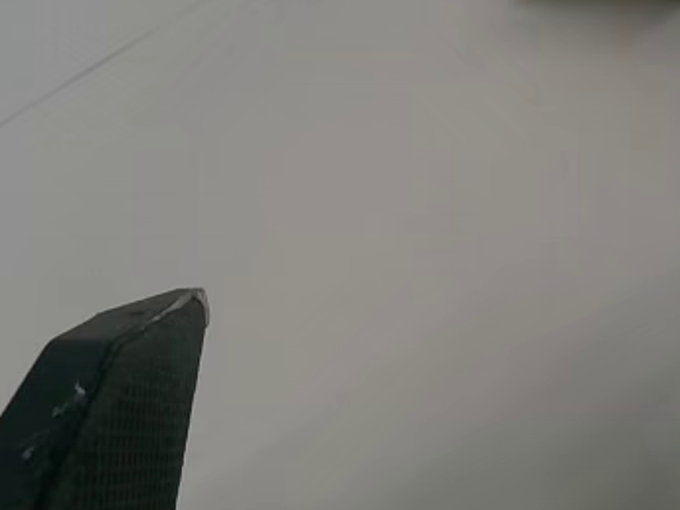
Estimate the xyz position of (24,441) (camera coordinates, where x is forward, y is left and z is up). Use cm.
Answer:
(6.7, 2.6, -1.5)

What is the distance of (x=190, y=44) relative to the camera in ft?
0.876

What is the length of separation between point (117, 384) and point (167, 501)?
2.0cm

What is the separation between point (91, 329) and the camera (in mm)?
82

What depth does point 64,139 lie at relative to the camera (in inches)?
10.33

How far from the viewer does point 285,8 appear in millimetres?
260

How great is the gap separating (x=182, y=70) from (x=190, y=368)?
0.593 feet

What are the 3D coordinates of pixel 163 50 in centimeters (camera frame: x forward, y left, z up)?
(27.0, 5.9, 6.9)

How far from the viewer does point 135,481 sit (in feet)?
0.255

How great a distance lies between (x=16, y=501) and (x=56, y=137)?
221 mm

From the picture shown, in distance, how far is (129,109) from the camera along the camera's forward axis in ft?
0.850

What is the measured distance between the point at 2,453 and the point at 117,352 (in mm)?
14

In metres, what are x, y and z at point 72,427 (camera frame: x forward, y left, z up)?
(0.067, 0.022, -0.014)

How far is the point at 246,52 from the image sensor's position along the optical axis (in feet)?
0.836

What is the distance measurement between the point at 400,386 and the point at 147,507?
0.249 ft

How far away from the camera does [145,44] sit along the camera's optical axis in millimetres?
276

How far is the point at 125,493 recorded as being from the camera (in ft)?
0.247
